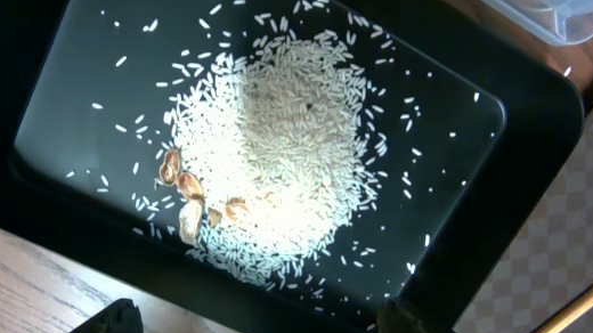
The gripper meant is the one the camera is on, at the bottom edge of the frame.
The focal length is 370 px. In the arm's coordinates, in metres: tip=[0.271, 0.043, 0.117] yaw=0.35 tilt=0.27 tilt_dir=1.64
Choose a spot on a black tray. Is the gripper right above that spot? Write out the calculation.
Black tray: pixel (1, 179)
Where the gripper would land: (239, 203)
Error right in the image ≈ -0.130 m
Error up in the image ≈ 0.015 m
Image right, in the arm's axes = (cos(yaw), sin(yaw)) = (cos(0.35), sin(0.35)) = (0.939, 0.343)
Image up, in the arm's axes = (-sin(yaw), cos(yaw)) = (-0.343, 0.939)
Move = error right · image right + error up · image up = -0.130 · (0.939, 0.343) + 0.015 · (-0.343, 0.939) = (-0.127, -0.031) m
Goal = tip + move = (0.271, 0.043) + (-0.127, -0.031) = (0.144, 0.012) m
Distance to move = √((-0.127)² + (-0.031)²) = 0.131 m
Lined up (within 0.02 m)? 0.131 ≥ 0.02, so no
